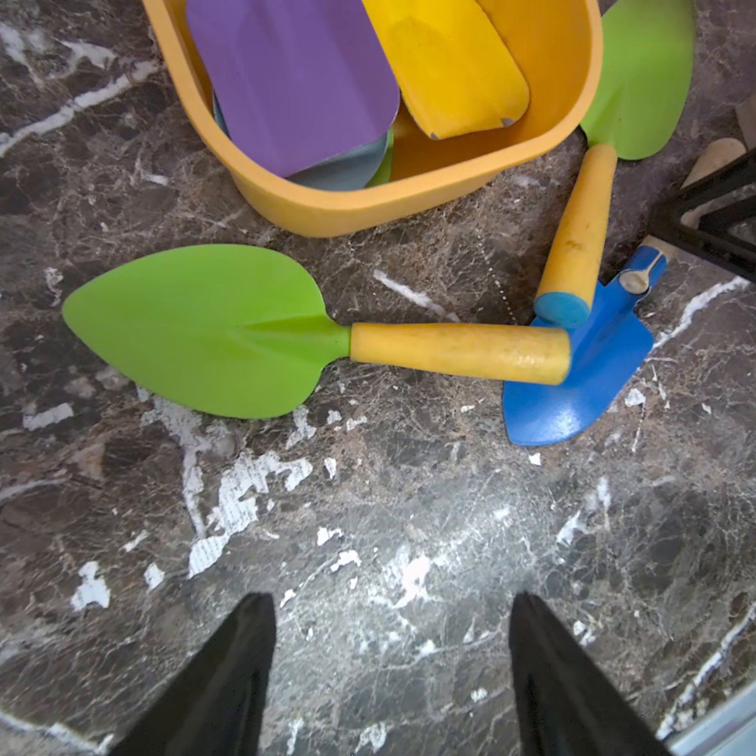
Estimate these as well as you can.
Which lies nearer to the arm's fingertips, the pale green blade at (638,103) or the purple shovel at (293,56)? Use a full sentence.
=> When the pale green blade at (638,103) and the purple shovel at (293,56) are compared by distance to the fingertips, the closer is the purple shovel.
